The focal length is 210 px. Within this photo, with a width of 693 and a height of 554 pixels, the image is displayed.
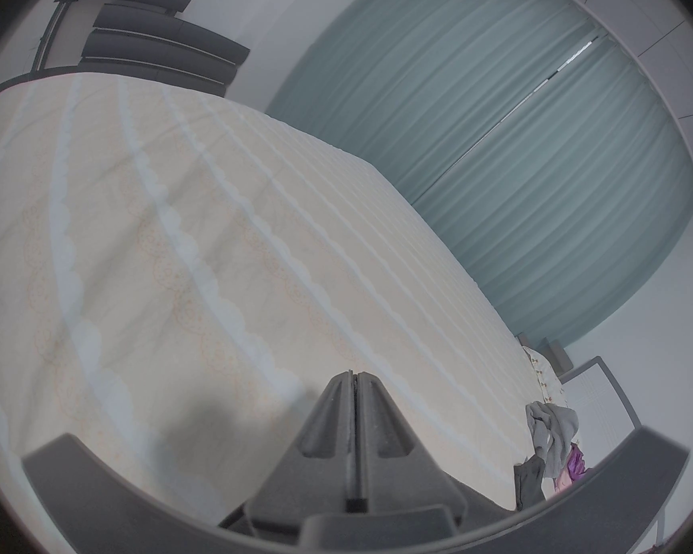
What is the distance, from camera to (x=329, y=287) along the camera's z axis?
0.197m

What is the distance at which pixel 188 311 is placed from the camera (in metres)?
0.102

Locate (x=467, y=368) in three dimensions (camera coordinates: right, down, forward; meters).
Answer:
(0.197, 0.152, 0.294)

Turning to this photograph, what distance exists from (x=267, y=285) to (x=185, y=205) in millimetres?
94

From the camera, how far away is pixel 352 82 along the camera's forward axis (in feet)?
3.978

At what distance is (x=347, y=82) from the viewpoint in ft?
4.036

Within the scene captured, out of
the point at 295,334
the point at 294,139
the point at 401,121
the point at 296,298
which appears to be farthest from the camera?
the point at 401,121

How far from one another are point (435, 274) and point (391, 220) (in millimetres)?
181

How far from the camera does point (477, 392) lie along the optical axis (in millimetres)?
266

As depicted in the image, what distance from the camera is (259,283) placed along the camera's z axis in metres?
0.147

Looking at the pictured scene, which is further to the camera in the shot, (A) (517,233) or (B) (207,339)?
(A) (517,233)

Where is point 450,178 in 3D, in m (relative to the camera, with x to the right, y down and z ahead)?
(0.676, -0.646, 1.185)

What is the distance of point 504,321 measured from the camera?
131.5 centimetres

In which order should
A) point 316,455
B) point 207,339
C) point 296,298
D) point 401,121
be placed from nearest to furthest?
point 316,455 < point 207,339 < point 296,298 < point 401,121

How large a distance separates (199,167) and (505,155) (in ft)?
5.120

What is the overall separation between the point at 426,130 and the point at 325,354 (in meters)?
1.535

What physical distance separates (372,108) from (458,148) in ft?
2.232

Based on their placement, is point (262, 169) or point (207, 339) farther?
point (262, 169)

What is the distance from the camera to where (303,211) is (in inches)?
9.91

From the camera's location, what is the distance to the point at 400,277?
1.062 feet

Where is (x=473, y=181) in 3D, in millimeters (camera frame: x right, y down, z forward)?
(815, -617, 1130)

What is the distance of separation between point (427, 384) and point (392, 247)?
10.12 inches

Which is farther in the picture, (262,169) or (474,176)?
(474,176)
